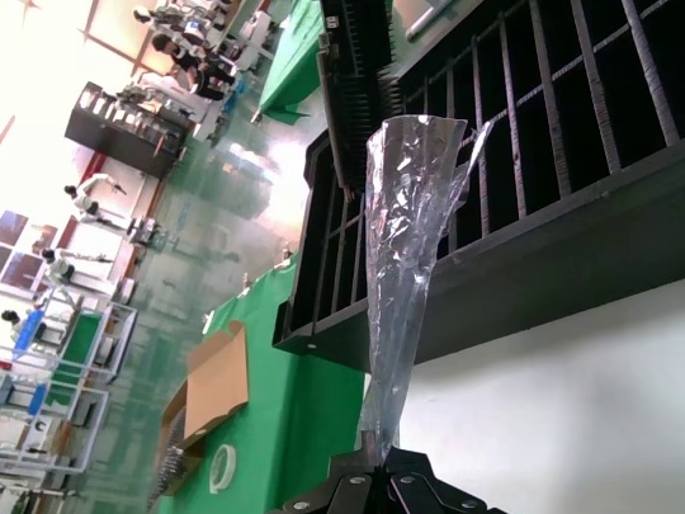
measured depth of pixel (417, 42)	262.8 centimeters.
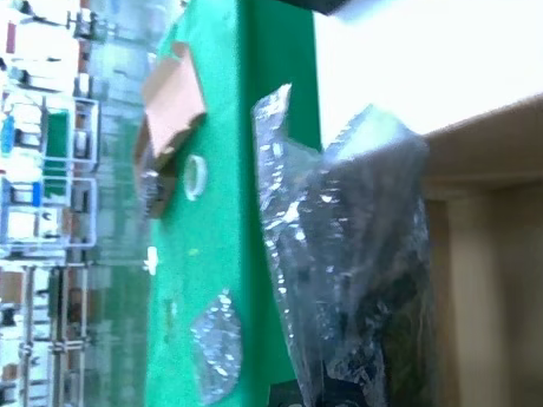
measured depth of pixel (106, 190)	589.9 centimeters.
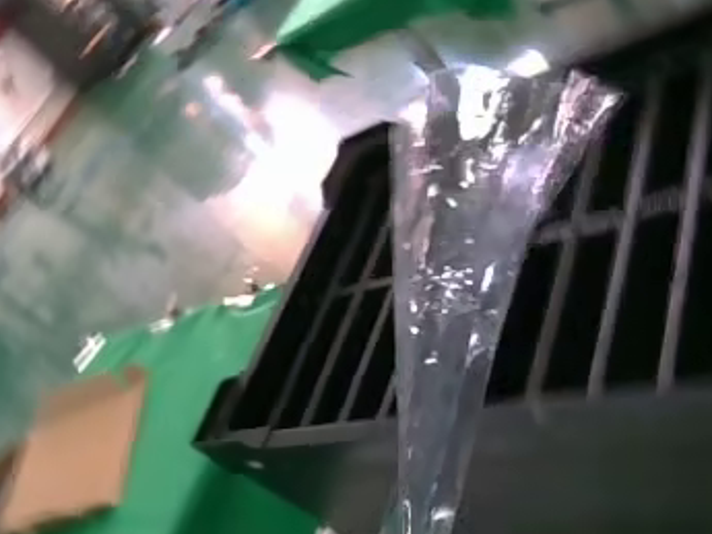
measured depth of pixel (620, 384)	42.9 centimeters.
